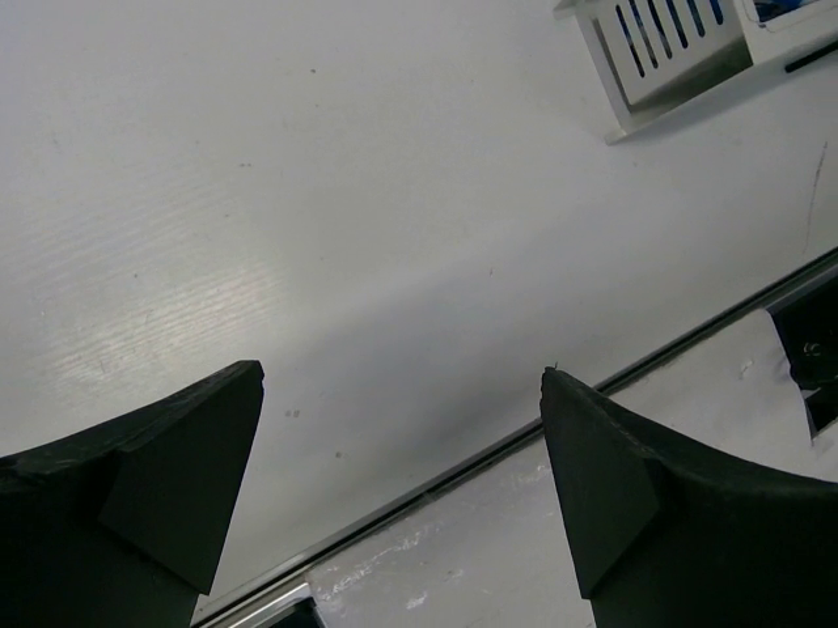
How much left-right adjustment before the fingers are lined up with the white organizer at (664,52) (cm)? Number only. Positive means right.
+15.7
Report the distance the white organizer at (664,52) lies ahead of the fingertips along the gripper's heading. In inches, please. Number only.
9.8
